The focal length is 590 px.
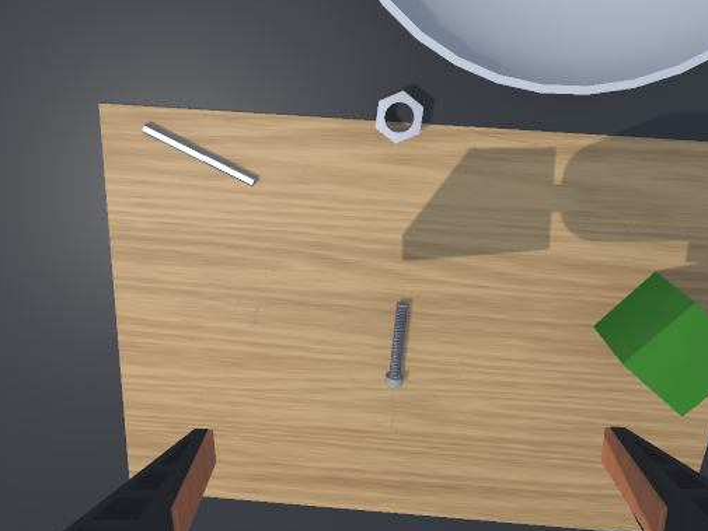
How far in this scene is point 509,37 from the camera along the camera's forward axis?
231 mm

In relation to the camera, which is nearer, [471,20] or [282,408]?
[471,20]

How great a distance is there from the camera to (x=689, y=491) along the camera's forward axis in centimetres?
13.1

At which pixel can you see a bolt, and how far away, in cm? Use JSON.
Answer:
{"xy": [397, 348], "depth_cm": 29.1}

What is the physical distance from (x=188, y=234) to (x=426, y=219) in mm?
115

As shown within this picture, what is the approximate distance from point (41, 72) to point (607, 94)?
251 mm

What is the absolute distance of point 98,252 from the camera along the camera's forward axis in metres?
0.29

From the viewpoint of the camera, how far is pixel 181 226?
285mm

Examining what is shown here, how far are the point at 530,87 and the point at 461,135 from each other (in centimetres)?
5.2

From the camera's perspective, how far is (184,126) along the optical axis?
0.27m

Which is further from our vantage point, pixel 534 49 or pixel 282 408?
pixel 282 408

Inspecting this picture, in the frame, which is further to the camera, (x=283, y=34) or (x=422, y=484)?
(x=422, y=484)

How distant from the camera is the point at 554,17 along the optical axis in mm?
235

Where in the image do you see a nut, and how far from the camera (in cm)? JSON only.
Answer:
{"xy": [404, 132], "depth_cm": 25.5}

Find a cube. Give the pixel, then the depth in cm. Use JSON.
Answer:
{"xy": [663, 342], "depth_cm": 24.9}

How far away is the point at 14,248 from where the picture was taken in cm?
29.5

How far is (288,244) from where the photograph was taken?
28.5 centimetres

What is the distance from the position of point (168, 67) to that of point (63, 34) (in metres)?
0.05

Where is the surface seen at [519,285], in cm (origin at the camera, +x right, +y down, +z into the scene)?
(8.0, 0.9, 28.5)

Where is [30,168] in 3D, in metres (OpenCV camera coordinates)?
(-0.154, -0.046, 0.281)
